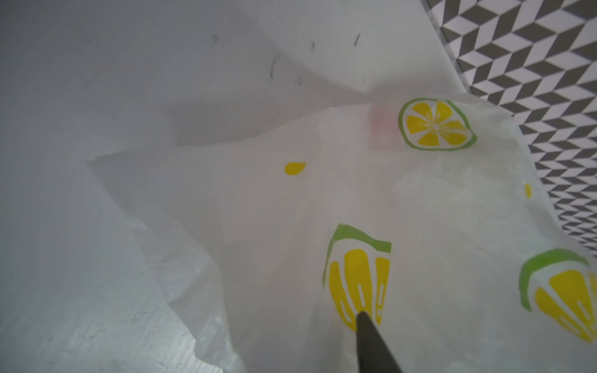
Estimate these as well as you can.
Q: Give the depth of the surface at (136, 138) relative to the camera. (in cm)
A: Approximately 13.1cm.
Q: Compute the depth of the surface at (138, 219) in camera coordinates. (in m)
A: It's 0.134m away.
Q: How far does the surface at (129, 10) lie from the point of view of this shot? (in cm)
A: 12.5cm.
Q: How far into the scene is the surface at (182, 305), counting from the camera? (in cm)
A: It's roughly 14.9cm from the lens.
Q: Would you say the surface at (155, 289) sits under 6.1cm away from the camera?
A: No
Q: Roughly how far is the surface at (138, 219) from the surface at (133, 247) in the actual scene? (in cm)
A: 1.7cm
